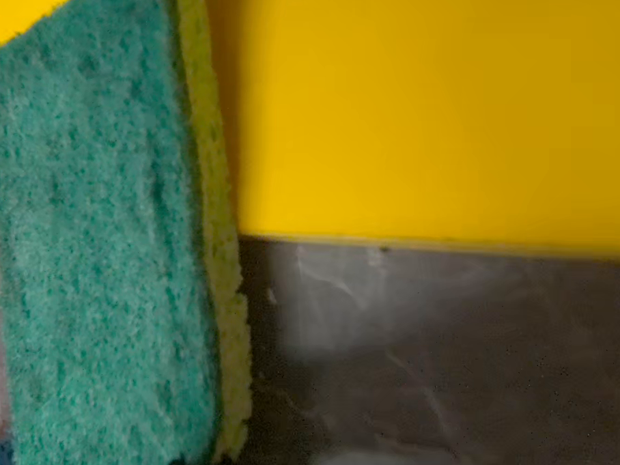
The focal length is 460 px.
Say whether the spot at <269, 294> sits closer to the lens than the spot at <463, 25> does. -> No
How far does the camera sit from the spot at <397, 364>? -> Approx. 9.6 centimeters
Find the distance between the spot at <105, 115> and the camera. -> Approx. 9.2 centimeters
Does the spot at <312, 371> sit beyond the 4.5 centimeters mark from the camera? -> Yes
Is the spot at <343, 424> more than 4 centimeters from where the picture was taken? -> Yes
